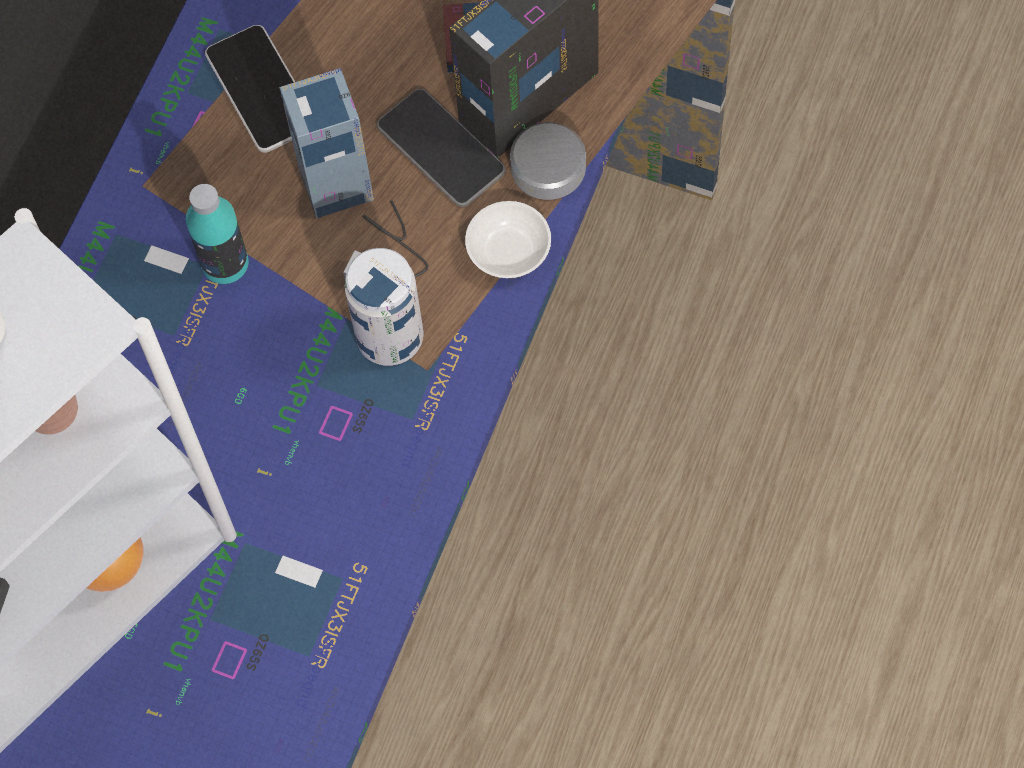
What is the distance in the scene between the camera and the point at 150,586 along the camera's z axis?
254.6 cm

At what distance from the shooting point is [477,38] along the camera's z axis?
8.418 ft

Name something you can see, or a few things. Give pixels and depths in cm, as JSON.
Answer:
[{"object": "jar", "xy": [384, 306], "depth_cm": 251.1}]

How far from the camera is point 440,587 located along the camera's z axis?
352.5 cm

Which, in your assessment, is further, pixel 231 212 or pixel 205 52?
pixel 205 52

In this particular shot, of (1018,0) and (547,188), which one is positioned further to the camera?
(1018,0)

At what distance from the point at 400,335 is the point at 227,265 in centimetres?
22.2

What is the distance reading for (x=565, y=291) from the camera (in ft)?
12.157

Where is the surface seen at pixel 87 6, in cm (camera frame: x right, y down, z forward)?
(-52.8, -46.9, 300.5)

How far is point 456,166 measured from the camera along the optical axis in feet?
8.972

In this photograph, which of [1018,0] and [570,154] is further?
[1018,0]

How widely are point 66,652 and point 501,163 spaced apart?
72.9 centimetres

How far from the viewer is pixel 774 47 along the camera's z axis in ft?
12.674

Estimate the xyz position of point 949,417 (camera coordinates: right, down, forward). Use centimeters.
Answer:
(65.3, 5.0, 360.4)

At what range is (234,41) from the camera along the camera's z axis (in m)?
2.809

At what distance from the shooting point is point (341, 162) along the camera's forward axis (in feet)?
8.625

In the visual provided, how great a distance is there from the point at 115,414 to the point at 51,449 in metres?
0.067

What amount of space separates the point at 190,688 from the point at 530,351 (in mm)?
1264
